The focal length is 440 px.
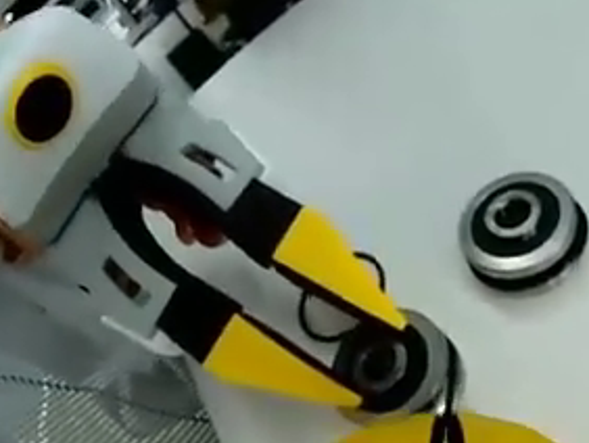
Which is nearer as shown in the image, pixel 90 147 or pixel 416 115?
pixel 90 147

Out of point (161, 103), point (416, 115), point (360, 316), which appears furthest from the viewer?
point (416, 115)

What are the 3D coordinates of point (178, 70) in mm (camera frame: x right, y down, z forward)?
(-1043, -1210, 3497)

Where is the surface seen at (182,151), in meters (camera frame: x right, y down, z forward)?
(-0.043, -0.025, 0.162)

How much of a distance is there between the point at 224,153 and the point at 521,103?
140 millimetres

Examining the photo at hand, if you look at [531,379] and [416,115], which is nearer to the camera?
[531,379]

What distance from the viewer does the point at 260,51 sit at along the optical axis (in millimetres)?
528

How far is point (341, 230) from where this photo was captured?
21.3cm

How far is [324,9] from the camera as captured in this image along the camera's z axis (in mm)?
492

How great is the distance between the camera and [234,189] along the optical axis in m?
0.15

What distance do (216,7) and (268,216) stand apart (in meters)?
4.06

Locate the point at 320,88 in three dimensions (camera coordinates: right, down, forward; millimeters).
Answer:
(17, -103, 336)

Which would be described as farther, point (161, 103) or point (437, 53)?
point (437, 53)

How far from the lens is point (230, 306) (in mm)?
140

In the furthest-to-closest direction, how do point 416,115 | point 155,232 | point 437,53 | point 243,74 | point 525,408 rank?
point 243,74 > point 155,232 > point 437,53 > point 416,115 > point 525,408

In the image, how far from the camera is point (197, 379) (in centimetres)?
21.9

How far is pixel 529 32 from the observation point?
0.715ft

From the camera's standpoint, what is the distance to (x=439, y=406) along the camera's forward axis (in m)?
0.12

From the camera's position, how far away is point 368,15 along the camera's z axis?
1.276 ft

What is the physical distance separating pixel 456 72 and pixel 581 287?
162mm

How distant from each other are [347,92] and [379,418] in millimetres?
234

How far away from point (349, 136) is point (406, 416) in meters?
0.18

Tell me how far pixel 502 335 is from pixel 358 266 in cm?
5.3
